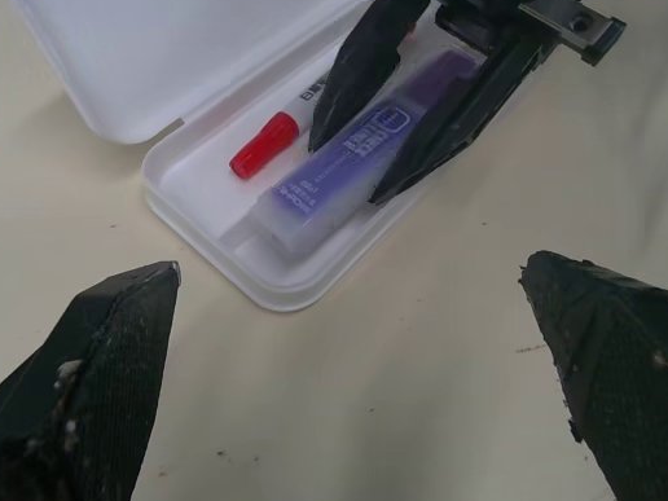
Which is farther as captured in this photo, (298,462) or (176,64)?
(176,64)

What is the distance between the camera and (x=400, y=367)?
0.606 feet

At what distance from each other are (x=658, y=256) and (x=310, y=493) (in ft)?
0.556

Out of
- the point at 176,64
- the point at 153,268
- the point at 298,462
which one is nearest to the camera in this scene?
the point at 153,268

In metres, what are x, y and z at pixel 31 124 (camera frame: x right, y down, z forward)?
(-0.136, -0.056, 0.220)

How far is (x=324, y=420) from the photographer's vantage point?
0.570 feet

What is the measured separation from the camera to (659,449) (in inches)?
2.64

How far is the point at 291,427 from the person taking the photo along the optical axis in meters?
0.171

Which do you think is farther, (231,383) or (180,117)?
(180,117)

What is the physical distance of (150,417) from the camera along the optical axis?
0.085 m

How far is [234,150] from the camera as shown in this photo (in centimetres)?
21.8

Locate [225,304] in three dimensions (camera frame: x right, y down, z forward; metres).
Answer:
(-0.040, 0.020, 0.189)

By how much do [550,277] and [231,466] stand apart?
118 mm

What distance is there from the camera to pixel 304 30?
0.804ft

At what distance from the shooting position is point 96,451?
64 mm

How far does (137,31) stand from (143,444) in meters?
0.161

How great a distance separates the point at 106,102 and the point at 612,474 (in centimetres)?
19.0

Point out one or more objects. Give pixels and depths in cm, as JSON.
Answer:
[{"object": "red marker", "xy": [266, 145], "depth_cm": 20.9}]
